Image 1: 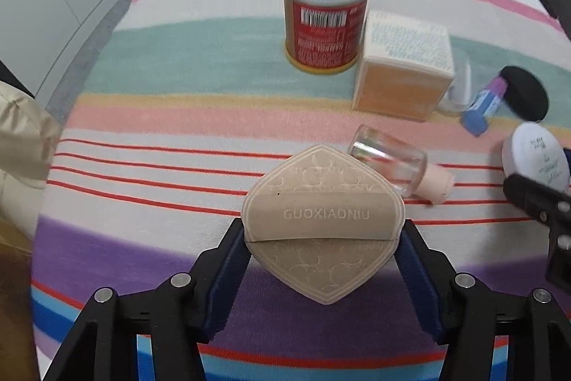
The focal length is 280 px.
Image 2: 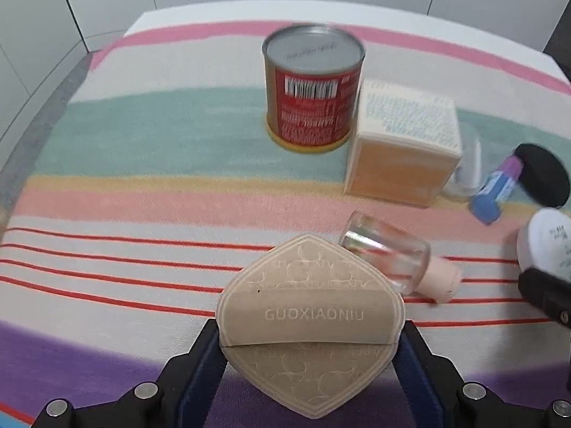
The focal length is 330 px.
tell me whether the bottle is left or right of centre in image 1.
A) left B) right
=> B
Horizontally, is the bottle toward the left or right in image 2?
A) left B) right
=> B
